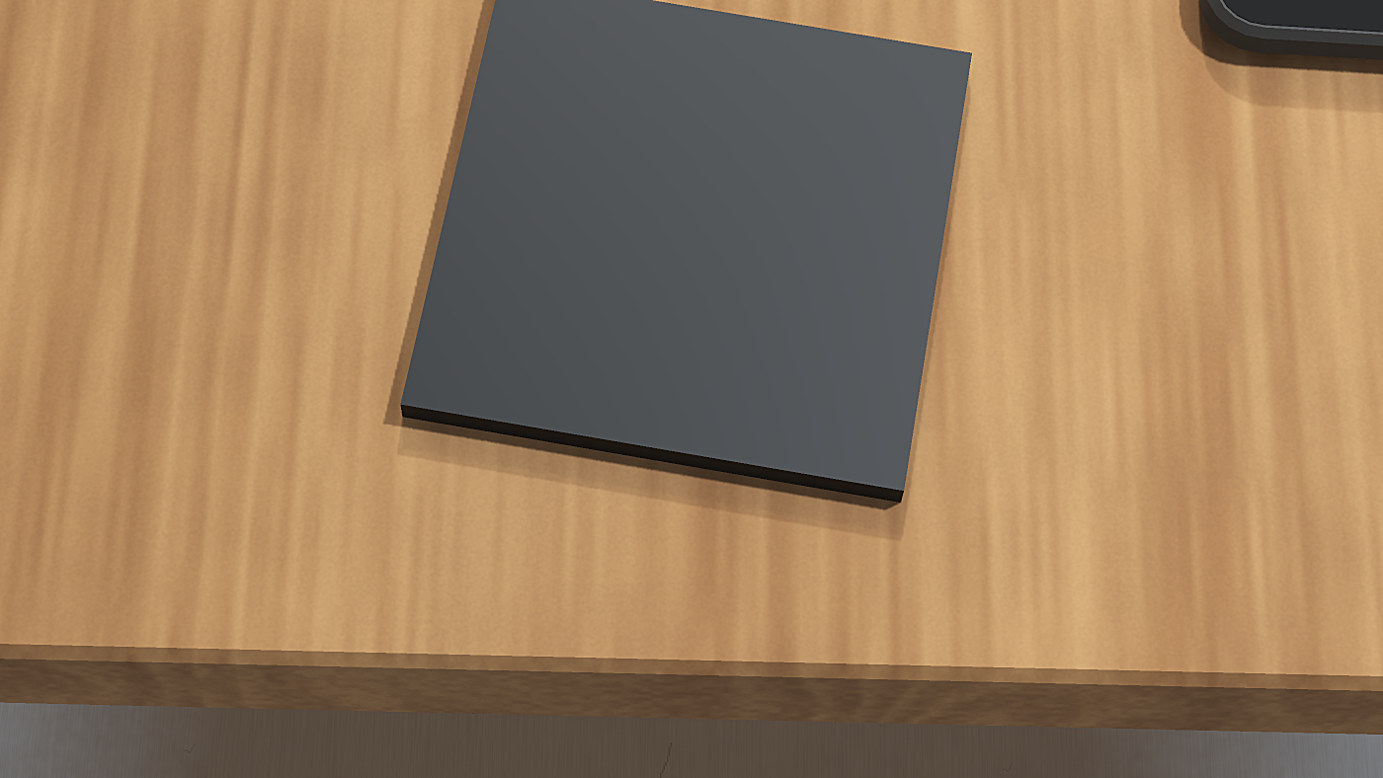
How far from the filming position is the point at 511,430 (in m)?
0.507

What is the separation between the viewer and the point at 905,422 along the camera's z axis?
0.506 metres

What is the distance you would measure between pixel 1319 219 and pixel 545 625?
16.0 cm

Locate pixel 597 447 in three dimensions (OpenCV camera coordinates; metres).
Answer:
(-0.016, 0.010, 0.507)

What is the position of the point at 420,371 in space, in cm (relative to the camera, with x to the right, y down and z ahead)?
(-4.7, -0.3, 50.8)

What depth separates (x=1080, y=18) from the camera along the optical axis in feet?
1.794

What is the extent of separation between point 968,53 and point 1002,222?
0.108ft

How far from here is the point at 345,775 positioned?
1.372 m

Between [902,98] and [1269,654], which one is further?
[902,98]

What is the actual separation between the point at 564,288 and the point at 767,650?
7.4cm

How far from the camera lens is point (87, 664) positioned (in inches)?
19.48

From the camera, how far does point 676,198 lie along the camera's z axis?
0.523 metres

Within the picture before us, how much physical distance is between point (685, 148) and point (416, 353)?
62 mm

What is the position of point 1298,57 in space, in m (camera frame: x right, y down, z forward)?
(0.113, -0.062, 0.545)

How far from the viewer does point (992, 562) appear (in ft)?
1.648

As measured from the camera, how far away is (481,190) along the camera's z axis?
0.522 meters

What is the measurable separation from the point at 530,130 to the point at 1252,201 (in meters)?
0.132

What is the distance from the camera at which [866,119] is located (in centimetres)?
53.0

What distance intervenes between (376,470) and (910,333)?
9.6cm
